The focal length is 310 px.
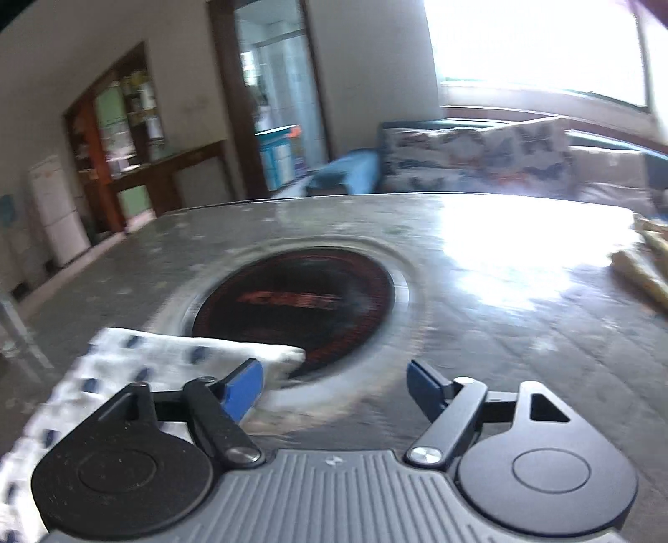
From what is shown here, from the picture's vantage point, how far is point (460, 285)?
0.296 metres

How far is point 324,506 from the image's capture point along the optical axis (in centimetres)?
4.0

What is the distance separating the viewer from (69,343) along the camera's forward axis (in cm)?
31.0

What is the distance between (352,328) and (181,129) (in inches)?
109.07

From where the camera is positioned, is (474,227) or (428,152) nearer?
(474,227)

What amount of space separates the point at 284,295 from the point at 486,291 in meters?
0.208

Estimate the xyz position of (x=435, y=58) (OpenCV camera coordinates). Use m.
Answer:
(0.609, -1.401, 1.420)

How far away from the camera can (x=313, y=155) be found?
3921 millimetres

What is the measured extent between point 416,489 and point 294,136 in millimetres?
3810

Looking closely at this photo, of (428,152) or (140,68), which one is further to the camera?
(140,68)

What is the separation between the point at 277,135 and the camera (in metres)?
2.985

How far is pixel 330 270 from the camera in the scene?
14.27 inches

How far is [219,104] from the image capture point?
2004 mm

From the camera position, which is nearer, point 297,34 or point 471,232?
point 471,232

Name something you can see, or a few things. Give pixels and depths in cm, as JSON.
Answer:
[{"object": "round inset hotplate", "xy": [300, 305], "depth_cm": 31.0}]

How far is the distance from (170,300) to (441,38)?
2685 millimetres

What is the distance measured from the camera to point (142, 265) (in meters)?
0.482

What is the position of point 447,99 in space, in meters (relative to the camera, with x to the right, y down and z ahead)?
(0.862, -1.455, 1.937)
